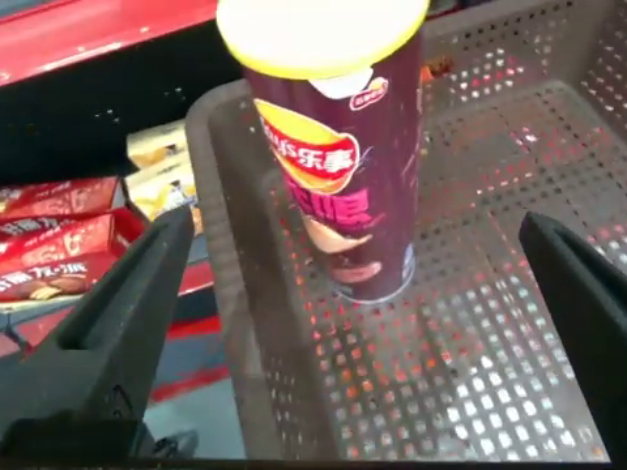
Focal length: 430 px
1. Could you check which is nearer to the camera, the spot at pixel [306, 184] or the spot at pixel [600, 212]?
the spot at pixel [306, 184]
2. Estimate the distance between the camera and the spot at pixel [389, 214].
roughly 22.3cm
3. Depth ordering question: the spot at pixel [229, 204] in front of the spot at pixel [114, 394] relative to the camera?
no
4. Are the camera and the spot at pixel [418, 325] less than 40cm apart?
yes
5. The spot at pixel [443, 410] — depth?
roughly 27.7cm
